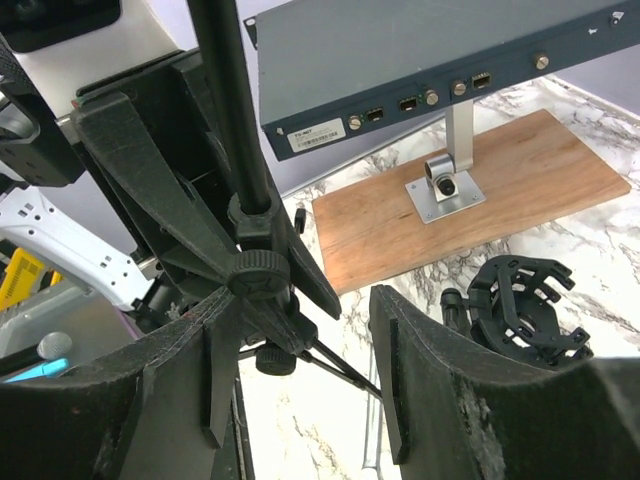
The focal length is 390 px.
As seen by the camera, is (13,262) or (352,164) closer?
(352,164)

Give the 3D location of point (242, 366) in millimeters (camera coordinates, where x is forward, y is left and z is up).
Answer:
(587, 120, -186)

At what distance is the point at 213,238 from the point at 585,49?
1.138 ft

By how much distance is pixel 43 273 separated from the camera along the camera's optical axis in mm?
1944

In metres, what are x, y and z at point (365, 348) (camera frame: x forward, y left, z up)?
(0.532, -0.058, -0.144)

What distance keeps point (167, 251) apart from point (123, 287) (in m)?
0.377

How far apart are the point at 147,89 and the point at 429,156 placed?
614 millimetres

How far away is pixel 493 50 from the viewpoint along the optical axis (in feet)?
1.030

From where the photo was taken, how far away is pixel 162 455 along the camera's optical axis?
2.92 inches

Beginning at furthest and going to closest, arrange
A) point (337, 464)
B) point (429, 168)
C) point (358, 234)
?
1. point (358, 234)
2. point (429, 168)
3. point (337, 464)

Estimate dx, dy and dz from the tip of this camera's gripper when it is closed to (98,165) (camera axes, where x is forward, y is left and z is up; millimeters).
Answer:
(8, 85, 51)

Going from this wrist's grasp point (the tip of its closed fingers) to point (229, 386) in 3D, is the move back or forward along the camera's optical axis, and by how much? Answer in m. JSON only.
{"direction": "back", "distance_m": 0.025}

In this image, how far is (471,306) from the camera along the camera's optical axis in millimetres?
328

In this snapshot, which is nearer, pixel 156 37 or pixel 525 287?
pixel 156 37

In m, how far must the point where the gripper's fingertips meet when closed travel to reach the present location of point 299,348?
0.037

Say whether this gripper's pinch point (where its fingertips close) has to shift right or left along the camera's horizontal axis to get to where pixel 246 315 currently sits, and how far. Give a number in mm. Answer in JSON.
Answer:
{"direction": "left", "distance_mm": 27}

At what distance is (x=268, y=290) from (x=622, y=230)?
1.804 feet

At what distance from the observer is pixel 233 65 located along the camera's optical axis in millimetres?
93

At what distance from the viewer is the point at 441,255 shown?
57.1 centimetres

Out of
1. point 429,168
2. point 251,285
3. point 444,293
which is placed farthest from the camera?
point 429,168

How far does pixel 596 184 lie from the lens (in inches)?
21.51

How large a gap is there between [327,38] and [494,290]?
0.302 m

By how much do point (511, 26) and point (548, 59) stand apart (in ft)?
0.136

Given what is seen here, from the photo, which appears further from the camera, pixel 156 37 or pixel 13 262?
pixel 13 262

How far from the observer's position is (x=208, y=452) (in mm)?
103

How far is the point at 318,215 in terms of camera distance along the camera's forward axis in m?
0.715

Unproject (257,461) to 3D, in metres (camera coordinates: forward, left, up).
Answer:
(0.490, 0.082, -0.276)
